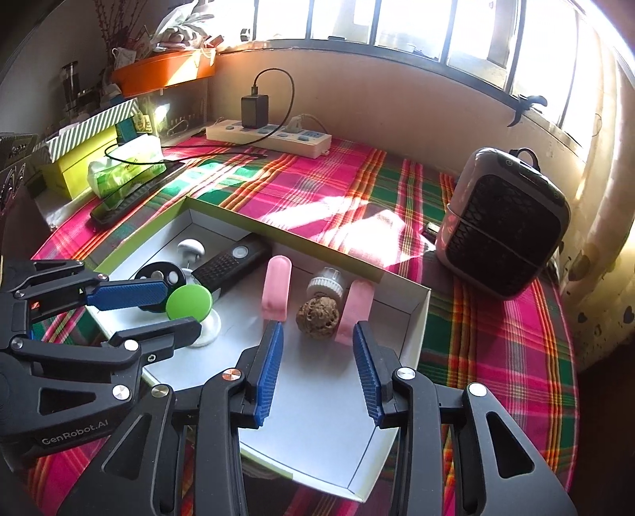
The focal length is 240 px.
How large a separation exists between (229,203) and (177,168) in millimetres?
132

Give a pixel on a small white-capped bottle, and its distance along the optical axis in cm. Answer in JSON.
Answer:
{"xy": [326, 283], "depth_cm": 16.7}

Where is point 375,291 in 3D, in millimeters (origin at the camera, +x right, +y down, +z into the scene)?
(46, 19, 186)

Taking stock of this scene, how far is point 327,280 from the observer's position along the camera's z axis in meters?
0.169

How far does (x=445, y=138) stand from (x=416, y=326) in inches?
16.07

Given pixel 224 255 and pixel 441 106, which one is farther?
pixel 441 106

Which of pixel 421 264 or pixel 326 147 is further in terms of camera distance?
pixel 326 147

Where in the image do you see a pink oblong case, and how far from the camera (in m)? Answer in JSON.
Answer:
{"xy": [277, 287], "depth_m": 0.166}

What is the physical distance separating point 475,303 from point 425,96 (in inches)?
15.18

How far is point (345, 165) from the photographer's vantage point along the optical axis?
1.208 ft

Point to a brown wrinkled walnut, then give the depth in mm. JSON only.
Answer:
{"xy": [318, 312], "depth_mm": 152}

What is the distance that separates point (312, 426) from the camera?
4.98 inches

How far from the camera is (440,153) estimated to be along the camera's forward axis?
0.401m

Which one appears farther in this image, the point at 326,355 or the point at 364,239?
the point at 364,239

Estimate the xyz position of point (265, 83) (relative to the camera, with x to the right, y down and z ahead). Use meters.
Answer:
(-0.114, -0.413, 0.432)

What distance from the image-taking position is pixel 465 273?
208 mm

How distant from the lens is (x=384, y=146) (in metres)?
0.442

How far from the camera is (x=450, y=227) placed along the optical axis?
0.201m

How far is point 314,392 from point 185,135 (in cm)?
57.8

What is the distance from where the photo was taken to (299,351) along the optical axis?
16.0 centimetres
